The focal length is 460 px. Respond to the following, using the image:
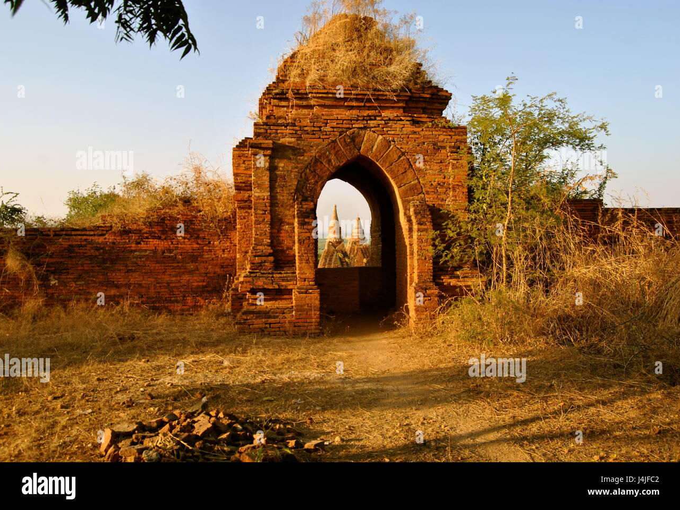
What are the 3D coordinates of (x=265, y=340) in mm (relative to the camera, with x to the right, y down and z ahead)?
(-1320, 1508, 8212)

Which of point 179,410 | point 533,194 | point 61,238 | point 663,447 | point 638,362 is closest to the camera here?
point 663,447

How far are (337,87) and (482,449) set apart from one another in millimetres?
7354

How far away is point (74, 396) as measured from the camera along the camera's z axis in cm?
521

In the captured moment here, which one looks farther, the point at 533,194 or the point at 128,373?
the point at 533,194

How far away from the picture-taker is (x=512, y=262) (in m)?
8.64

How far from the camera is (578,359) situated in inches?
243

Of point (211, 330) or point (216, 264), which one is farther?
point (216, 264)

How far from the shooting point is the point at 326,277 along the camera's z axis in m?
11.6

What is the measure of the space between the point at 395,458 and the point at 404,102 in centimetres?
736

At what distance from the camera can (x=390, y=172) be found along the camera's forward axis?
9.08 meters

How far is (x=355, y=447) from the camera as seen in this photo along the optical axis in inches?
160

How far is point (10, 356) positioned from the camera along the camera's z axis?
22.5 ft

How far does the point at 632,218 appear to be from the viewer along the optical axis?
903 centimetres

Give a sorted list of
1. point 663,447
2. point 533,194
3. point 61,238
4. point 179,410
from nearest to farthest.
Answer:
point 663,447, point 179,410, point 533,194, point 61,238

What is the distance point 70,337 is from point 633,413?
8.10 meters

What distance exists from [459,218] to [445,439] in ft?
17.6

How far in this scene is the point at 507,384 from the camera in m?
5.57

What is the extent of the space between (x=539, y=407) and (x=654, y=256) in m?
3.76

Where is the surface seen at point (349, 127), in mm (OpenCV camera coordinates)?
(195, -2533, 9203)

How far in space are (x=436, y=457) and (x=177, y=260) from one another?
8179 millimetres

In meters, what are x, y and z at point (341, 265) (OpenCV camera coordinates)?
(0.07, 0.41, 18.52)
